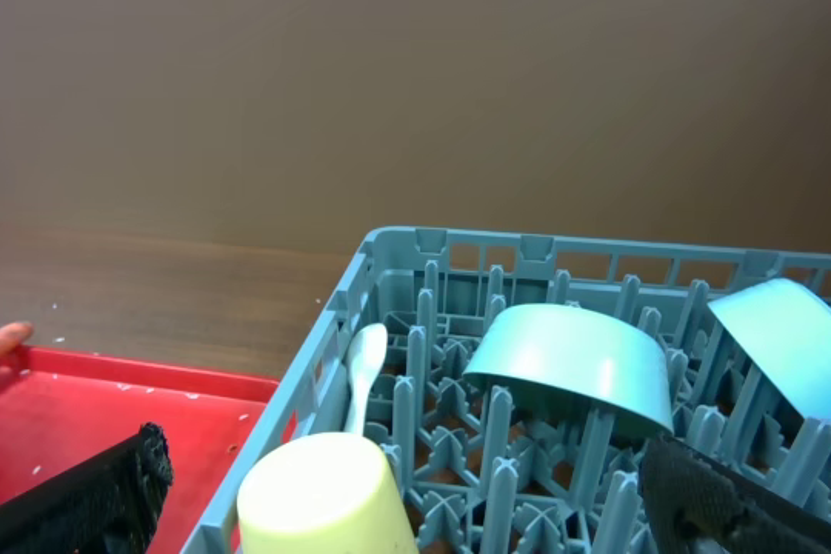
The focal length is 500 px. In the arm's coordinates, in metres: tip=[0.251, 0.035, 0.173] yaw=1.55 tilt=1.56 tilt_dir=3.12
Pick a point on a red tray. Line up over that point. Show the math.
Red tray: at (34, 417)
Where the gripper would land: below the picture
Gap right in the picture ≈ -0.272 m
Gap up in the picture ≈ 0.211 m
Picture right, in the arm's axes = (cos(yaw), sin(yaw)) = (cos(1.55), sin(1.55)) = (0.021, 1.000)
Picture up, in the arm's axes = (-sin(yaw), cos(yaw)) = (-1.000, 0.021)
Move = gap right × picture right + gap up × picture up = -0.272 × (0.021, 1.000) + 0.211 × (-1.000, 0.021) = (-0.217, -0.268) m
Goal = tip + move = (0.251, 0.035) + (-0.217, -0.268) = (0.034, -0.233) m
Length of the move = √((-0.217)² + (-0.268)²) = 0.345 m
Lined up already (within 0.02 m)? 0.345 ≥ 0.02, so no
